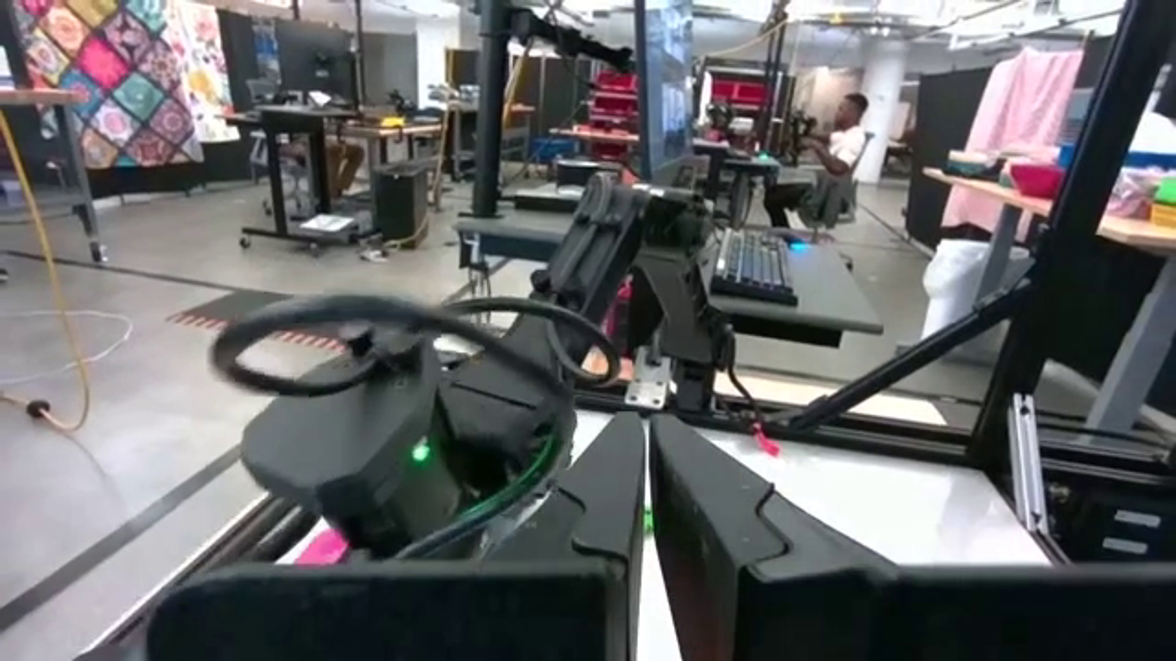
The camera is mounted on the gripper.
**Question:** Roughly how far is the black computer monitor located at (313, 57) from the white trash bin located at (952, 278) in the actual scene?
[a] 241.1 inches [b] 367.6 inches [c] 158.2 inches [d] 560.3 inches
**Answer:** [c] 158.2 inches

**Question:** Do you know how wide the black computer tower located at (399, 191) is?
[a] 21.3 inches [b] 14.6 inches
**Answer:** [b] 14.6 inches

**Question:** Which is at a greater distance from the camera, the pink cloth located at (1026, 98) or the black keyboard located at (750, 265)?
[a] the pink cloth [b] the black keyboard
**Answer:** [a] the pink cloth

